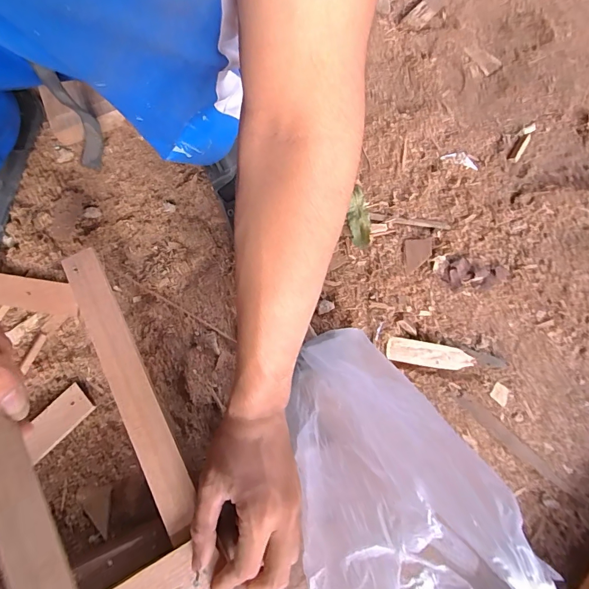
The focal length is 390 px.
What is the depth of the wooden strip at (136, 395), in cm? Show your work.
Endpoints: (76, 253), (187, 536)
Actual span ≈ 29.9 cm
Span in pixels = √((187 - 76)² + (536 - 253)²) = 304 px
Distance from the camera = focal length × actual span / span in pixels = 390 × 29.9 / 304 = 38.4 cm
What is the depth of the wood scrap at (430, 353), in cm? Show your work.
Endpoints: (386, 346), (476, 363)
Actual span ≈ 10.1 cm
Span in pixels = √((476 - 386)² + (363 - 346)²) = 92 px
Distance from the camera = focal length × actual span / span in pixels = 390 × 10.1 / 92 = 42.8 cm
